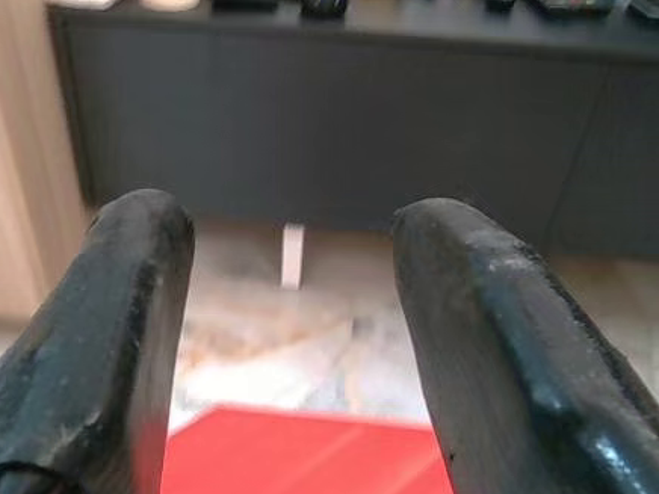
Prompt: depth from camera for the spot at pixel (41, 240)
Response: ~34.3in

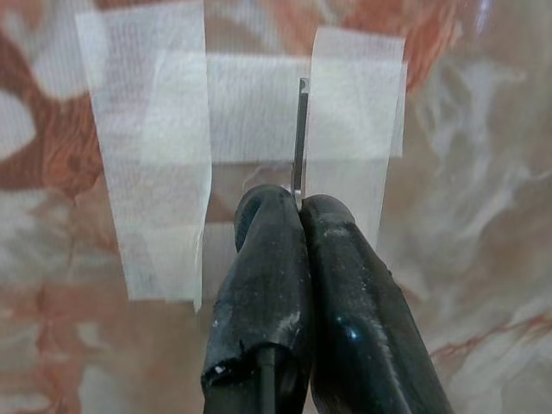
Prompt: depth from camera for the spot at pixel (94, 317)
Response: ~5.3in

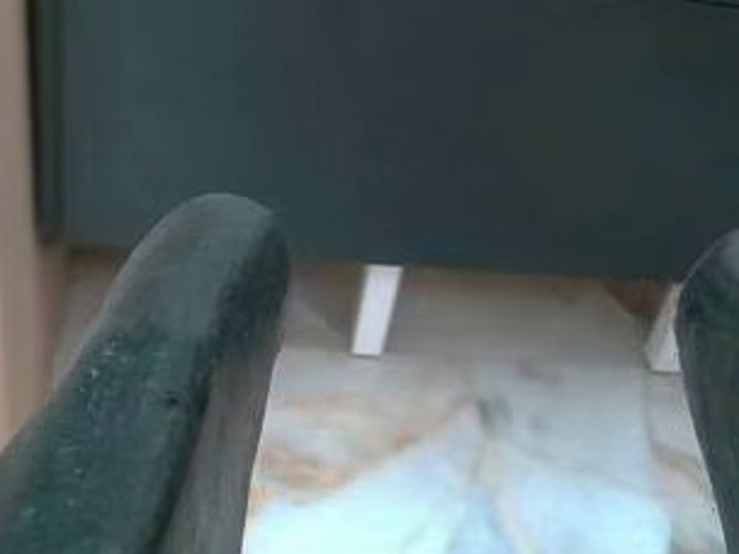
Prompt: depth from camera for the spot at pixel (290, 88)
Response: ~33.7in

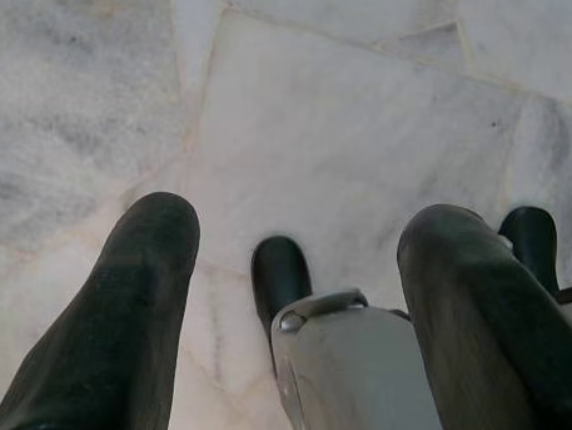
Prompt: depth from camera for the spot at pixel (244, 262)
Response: ~24.7in

